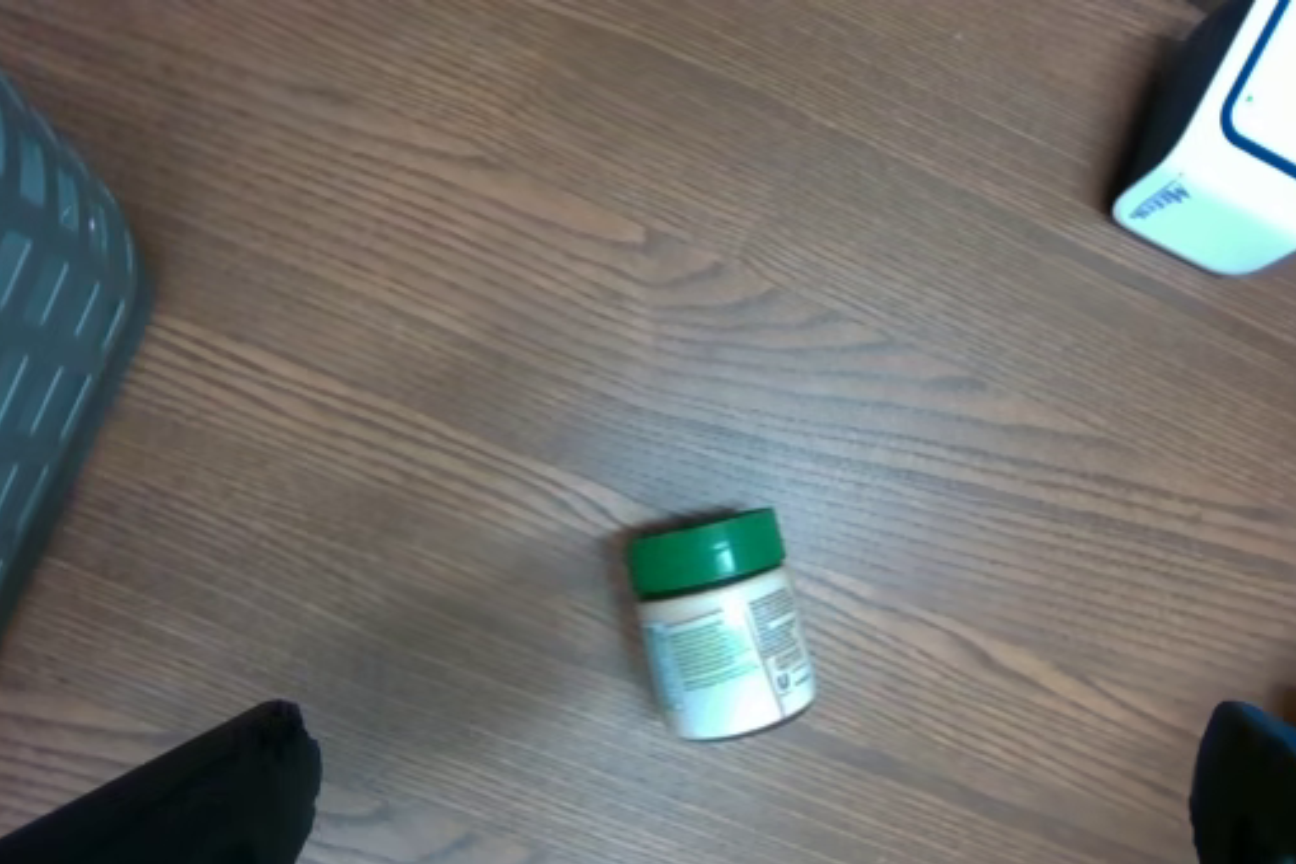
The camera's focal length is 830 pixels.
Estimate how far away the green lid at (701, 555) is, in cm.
33.8
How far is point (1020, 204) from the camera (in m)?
0.43
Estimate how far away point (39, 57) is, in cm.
35.0
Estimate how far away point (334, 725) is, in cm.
35.4
